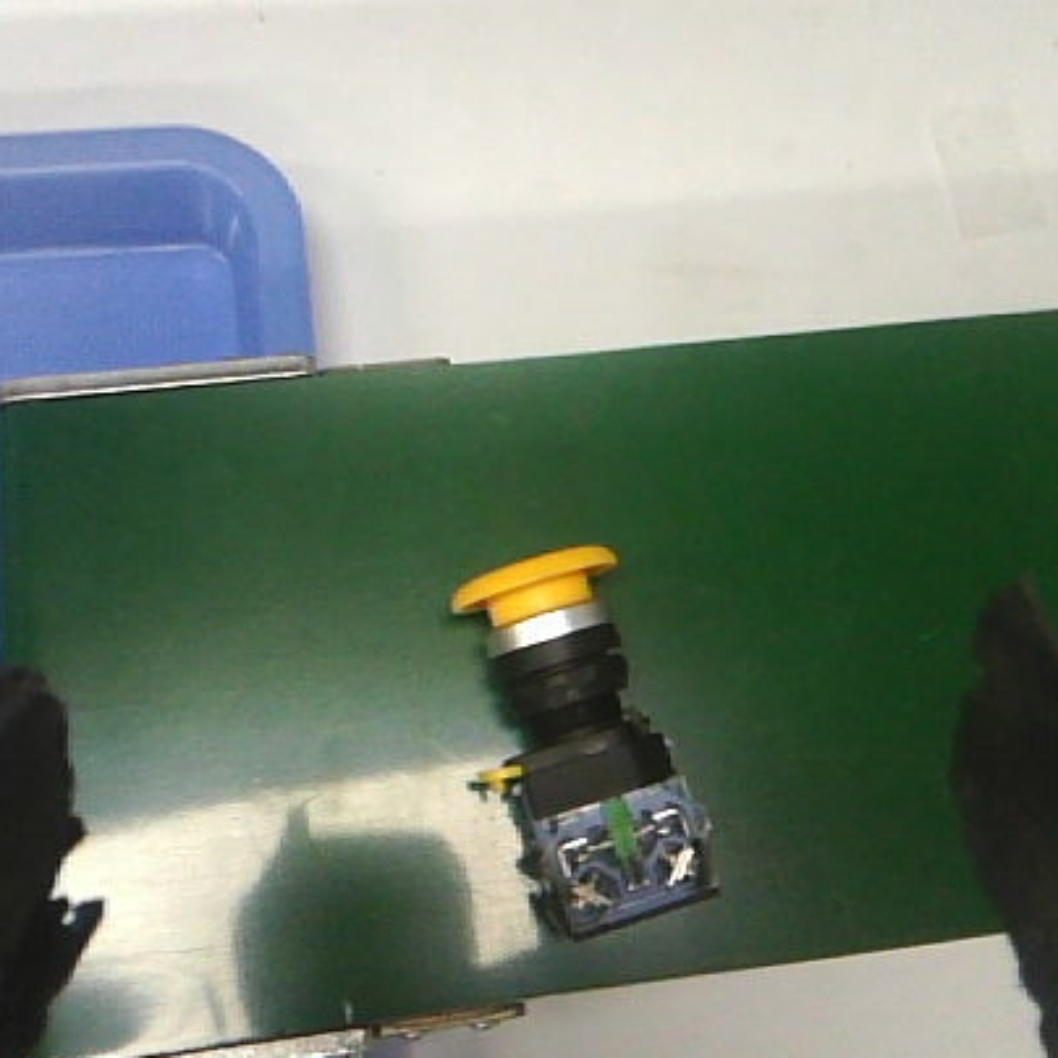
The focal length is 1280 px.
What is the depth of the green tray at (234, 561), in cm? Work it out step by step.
Real size ≈ 14.4 cm
Edge pixels: (666, 349), (723, 967)
Size in pixels = √((723 - 666)² + (967 - 349)²) = 621 px
Distance = focal length × real size / size in pixels = 1280 × 14.4 / 621 = 29.7 cm
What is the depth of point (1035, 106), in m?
0.428
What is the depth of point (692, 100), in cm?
41.8
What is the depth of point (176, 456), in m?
0.304
